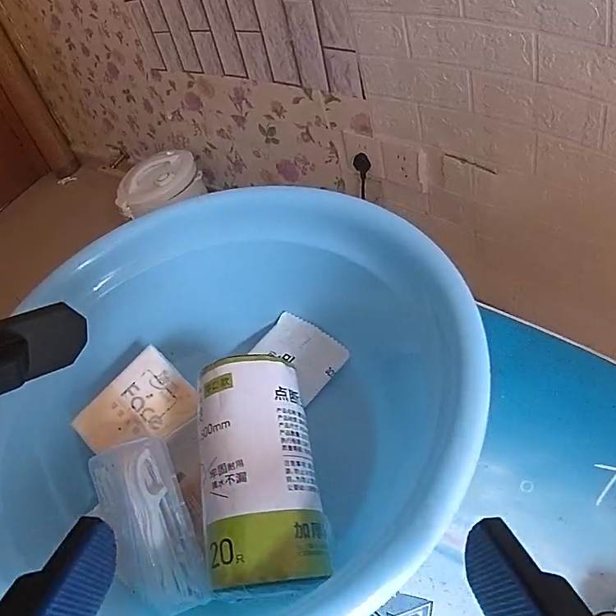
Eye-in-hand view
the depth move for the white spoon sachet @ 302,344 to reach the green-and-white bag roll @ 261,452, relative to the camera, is closer
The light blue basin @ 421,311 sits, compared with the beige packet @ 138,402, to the right in the photo.
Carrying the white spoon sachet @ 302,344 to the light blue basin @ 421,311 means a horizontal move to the right in the frame.
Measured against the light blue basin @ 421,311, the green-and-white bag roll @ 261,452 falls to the left in the image.
